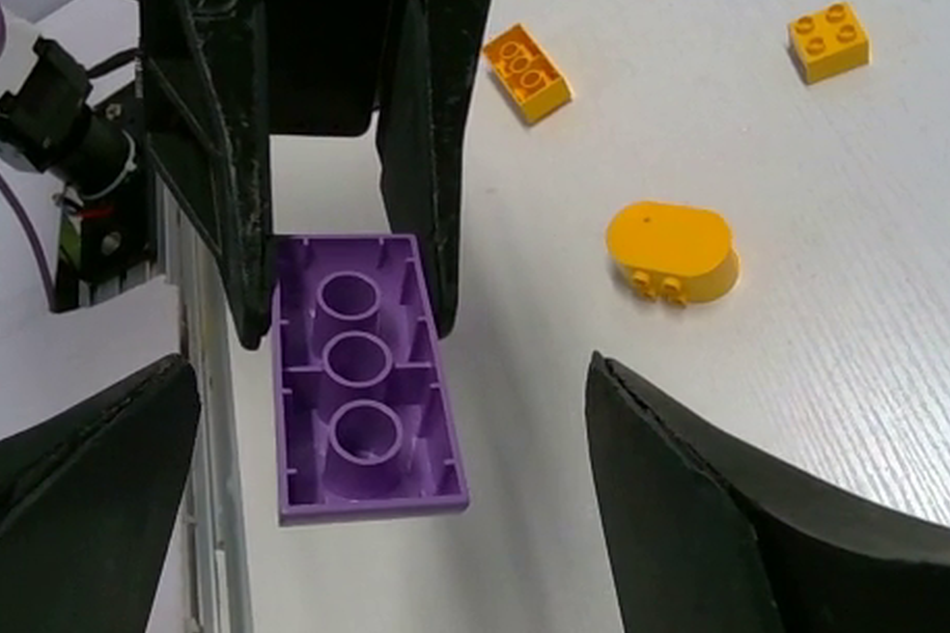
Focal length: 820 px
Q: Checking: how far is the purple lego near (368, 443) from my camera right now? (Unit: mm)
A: 151
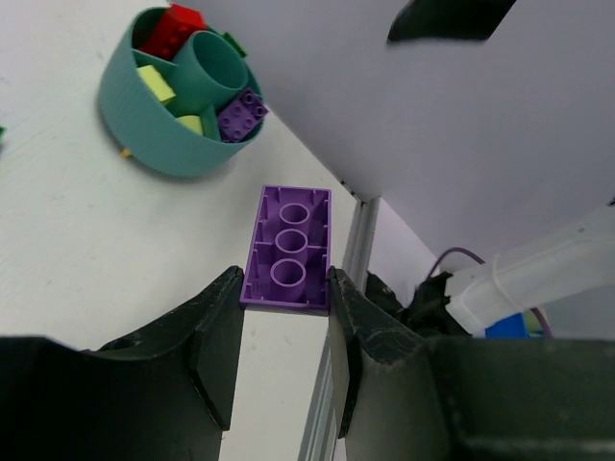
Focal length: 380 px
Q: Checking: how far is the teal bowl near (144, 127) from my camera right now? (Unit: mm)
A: 332
